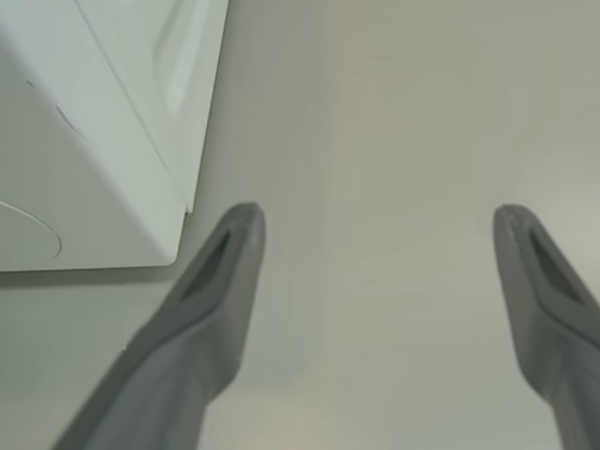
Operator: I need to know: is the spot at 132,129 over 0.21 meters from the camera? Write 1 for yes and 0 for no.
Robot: 1
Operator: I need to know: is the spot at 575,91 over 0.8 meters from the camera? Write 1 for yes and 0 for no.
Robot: 0
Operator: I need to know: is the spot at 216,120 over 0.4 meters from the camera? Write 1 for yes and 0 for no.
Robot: 1
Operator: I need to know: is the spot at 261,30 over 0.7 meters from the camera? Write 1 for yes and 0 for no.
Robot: 0
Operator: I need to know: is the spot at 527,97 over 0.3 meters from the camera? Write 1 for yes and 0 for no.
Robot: 1
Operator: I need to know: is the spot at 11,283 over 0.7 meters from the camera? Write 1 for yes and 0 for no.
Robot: 0
